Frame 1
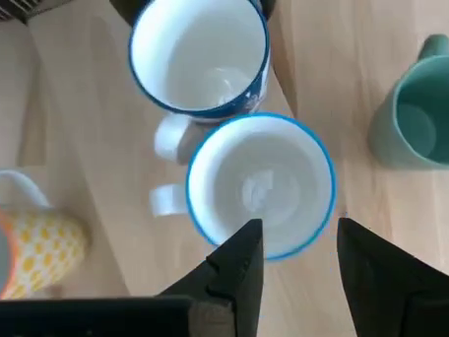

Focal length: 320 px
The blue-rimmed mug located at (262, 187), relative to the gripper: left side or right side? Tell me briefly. Hmm, left.
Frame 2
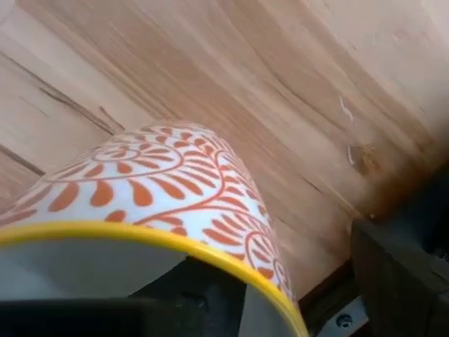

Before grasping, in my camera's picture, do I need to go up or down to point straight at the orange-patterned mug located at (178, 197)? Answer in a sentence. Move up in the image.
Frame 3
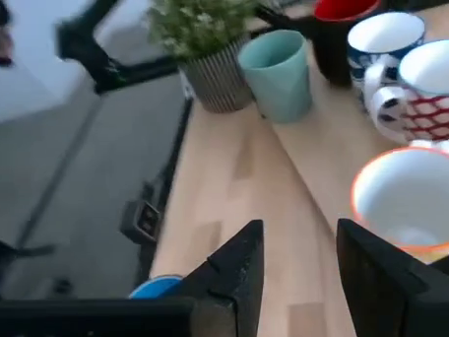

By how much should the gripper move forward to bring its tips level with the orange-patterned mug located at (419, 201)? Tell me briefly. 101 millimeters forward.
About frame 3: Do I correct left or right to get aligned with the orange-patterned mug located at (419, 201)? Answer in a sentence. It's right for the orange-patterned mug located at (419, 201).
